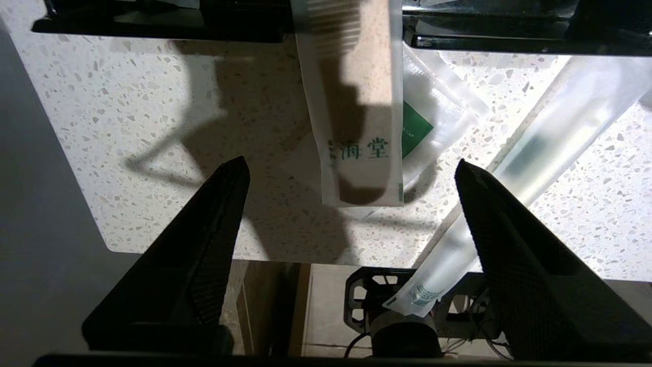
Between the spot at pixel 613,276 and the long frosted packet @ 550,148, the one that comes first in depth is the long frosted packet @ 550,148.
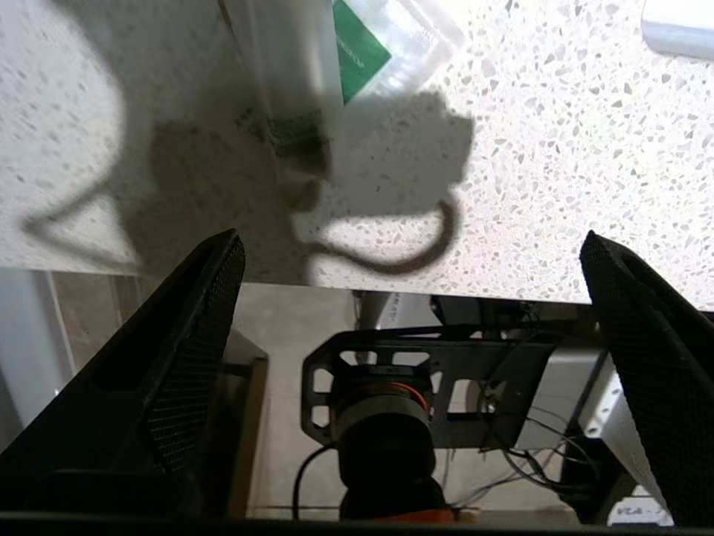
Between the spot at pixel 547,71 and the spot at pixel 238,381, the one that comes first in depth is the spot at pixel 547,71.
